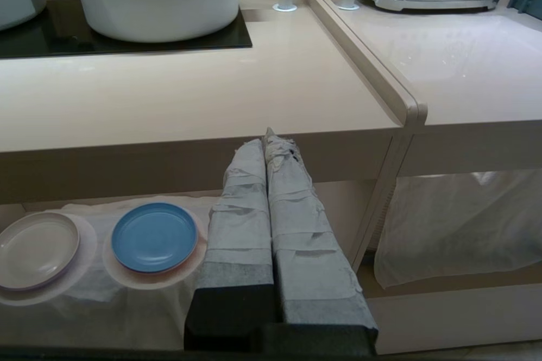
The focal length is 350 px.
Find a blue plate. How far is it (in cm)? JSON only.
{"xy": [155, 231], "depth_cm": 80.5}
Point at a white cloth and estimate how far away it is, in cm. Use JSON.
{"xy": [476, 223], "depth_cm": 77.0}
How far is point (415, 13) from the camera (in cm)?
76.2
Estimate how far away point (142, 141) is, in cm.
42.0
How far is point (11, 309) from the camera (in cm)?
69.4
